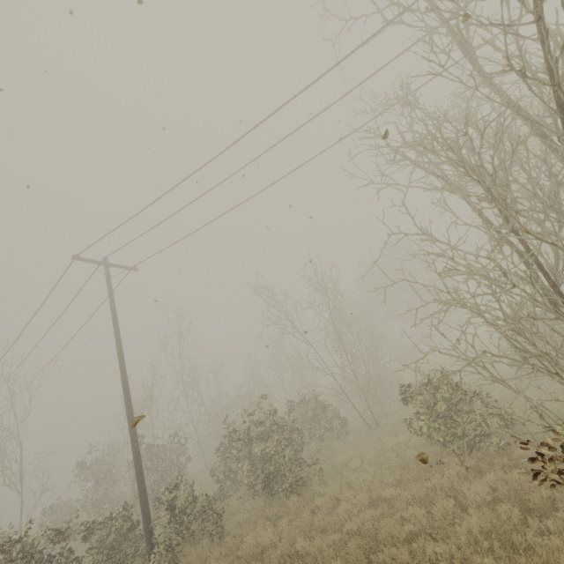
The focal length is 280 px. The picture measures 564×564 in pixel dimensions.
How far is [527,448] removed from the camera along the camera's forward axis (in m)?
3.21

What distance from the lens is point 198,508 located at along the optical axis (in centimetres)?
980

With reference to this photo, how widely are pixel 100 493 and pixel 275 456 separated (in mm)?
15480

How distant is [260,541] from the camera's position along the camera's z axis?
28.1 feet

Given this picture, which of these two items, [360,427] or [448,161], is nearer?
[448,161]

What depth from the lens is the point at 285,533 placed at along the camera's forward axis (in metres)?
8.19

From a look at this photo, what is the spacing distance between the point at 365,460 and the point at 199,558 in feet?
21.2

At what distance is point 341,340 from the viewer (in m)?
17.1

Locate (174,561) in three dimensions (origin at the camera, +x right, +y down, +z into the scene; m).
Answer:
(-3.42, 8.85, 8.92)

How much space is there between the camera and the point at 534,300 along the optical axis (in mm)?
3666

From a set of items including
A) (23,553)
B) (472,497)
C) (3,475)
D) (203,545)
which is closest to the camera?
(472,497)

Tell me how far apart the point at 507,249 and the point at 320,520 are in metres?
32.6

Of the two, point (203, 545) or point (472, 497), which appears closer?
point (472, 497)

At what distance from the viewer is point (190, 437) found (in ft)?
75.8

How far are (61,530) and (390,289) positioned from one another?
31.2 meters

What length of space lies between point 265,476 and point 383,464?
437 cm

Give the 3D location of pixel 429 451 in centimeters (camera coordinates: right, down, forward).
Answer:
(493, 567, 942)

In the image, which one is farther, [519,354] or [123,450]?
[123,450]

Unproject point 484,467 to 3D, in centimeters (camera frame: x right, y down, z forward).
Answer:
(529, 485, 738)

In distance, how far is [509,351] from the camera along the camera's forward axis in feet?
46.6

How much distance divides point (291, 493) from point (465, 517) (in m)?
7.04

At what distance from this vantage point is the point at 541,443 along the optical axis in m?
3.04

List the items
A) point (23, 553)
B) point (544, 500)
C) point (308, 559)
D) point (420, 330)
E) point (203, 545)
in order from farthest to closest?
point (420, 330) > point (203, 545) > point (23, 553) > point (308, 559) > point (544, 500)
